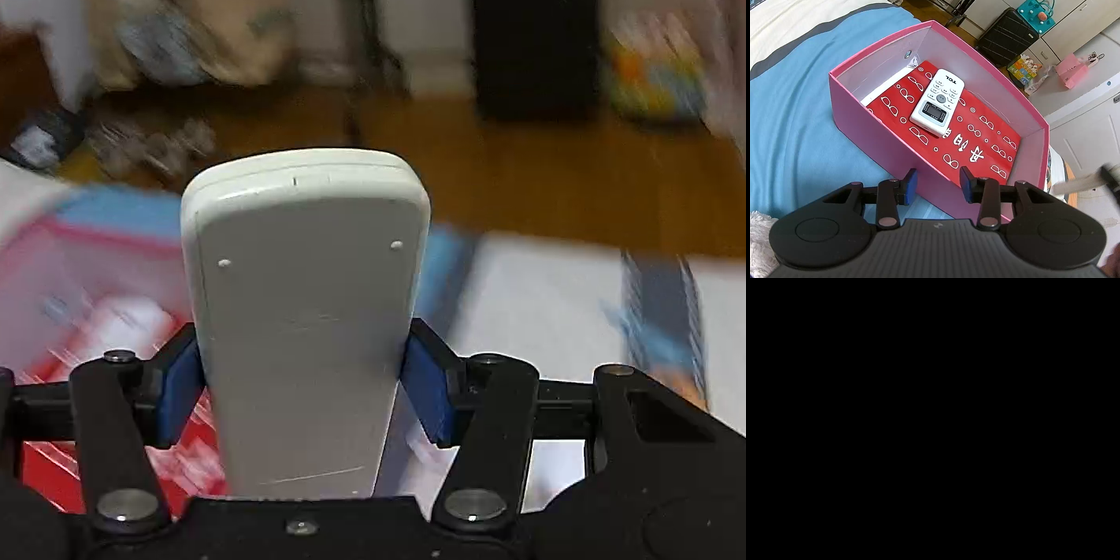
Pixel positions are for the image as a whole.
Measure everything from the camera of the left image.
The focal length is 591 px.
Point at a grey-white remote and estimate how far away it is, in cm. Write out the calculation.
Position in the image: (307, 319)
Endpoints: (195, 324), (410, 324)
Apparent span = 410 − 195 = 215 px
True span ≈ 4.3 cm
Depth = focal length × true span / apparent span = 591 × 4.3 / 215 = 11.8 cm
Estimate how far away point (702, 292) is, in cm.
37.3
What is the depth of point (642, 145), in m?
1.33
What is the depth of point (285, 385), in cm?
12.3
